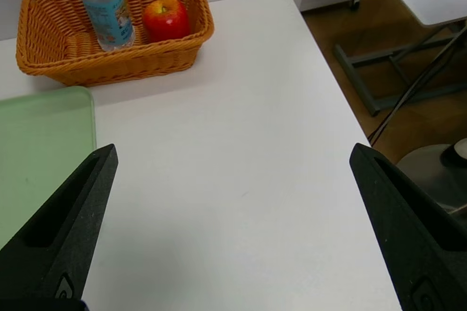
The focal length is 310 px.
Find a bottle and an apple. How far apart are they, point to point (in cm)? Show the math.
Bottle: pixel (110, 26), depth: about 49.2 cm
Apple: pixel (164, 12), depth: about 49.1 cm
Gap in the image plane: about 9.0 cm
Depth gap = 49.2 - 49.1 = 0.1 cm
Total distance = sqrt(gap in the image plane^2 + depth gap^2) = sqrt(9.0^2 + 0.1^2) = 9.0 cm
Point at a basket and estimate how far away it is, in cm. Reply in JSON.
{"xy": [62, 26], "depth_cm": 56.6}
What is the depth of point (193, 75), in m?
0.54
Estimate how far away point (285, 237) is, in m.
0.40
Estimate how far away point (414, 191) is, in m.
0.10
